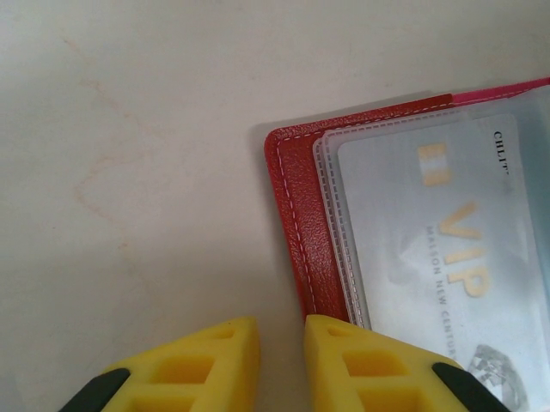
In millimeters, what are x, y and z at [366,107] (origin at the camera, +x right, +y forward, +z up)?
(27, 99, 29)

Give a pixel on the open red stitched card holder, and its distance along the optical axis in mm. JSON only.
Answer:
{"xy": [296, 197], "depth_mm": 91}

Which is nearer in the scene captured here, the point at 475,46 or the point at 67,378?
the point at 67,378

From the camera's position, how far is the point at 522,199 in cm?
9.8

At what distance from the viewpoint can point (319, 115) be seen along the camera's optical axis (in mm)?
97

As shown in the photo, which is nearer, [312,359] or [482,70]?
[312,359]

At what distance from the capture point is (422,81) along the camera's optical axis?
0.103 metres

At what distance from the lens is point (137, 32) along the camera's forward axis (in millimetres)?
89

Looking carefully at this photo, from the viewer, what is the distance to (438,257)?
9.4 cm

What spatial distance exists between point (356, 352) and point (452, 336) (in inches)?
1.60

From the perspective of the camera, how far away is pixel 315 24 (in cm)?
9.8

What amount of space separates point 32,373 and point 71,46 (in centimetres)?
8.2

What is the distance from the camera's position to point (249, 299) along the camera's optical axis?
92mm

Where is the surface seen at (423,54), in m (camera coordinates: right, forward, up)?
(0.046, 0.104, 0.047)

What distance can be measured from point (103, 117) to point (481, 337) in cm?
11.9

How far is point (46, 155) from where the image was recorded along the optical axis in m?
0.084

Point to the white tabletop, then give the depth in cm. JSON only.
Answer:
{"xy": [129, 172], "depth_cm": 8.7}

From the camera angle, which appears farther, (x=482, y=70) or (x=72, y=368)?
(x=482, y=70)

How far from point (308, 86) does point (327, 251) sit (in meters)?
0.047
